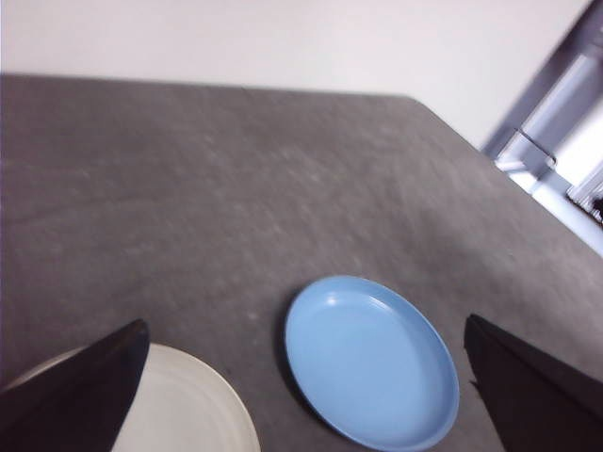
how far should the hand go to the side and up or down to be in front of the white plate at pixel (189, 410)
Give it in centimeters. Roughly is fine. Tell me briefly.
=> Needs 10 cm left and 20 cm down to point at the white plate at pixel (189, 410).
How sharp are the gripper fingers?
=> Blurry and out of focus
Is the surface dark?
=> Yes, the surface is a dark grey-brown.
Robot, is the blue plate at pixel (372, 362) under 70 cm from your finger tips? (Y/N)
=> Y
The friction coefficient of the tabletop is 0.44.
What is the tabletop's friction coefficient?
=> 0.44
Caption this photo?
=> Two round plates lie on a dark surface between a pair of blurry gripper fingers.
